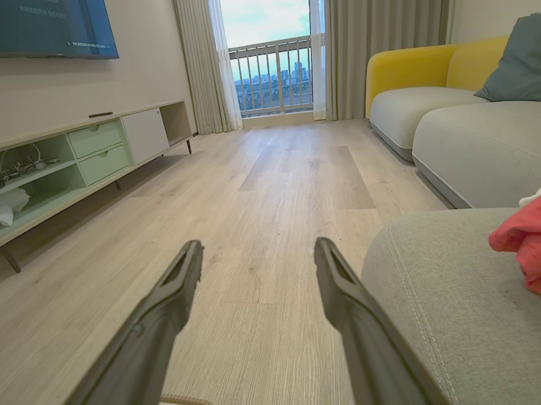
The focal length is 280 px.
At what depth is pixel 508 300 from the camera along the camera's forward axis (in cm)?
27.8

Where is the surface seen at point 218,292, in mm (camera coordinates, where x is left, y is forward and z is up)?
(164, 878, -286)

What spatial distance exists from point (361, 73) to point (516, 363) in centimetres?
378.1

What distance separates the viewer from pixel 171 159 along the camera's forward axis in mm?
2612

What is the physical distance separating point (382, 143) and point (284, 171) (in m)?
0.899

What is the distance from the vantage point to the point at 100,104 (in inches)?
79.16

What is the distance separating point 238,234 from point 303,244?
0.949 ft

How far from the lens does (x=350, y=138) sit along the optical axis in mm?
2553

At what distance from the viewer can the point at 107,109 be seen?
2071mm

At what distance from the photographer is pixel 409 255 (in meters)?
0.388

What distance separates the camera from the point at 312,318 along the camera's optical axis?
749mm

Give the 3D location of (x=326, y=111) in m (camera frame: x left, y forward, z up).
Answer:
(-0.724, 3.676, 1.185)

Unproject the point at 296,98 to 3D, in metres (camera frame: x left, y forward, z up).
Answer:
(-0.347, 3.834, 1.419)

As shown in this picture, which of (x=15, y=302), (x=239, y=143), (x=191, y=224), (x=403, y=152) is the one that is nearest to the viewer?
(x=15, y=302)

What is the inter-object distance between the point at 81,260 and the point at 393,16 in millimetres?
3883

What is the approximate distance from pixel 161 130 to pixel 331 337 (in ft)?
6.512

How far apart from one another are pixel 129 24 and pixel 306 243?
8.431 feet

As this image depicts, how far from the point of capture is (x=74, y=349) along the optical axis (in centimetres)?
72.2

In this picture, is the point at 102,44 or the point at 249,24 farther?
the point at 249,24

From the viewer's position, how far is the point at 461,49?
7.327 ft

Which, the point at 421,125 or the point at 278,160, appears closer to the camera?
the point at 421,125

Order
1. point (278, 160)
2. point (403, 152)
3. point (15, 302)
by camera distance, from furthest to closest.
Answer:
1. point (278, 160)
2. point (403, 152)
3. point (15, 302)

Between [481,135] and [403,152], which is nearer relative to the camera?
[481,135]
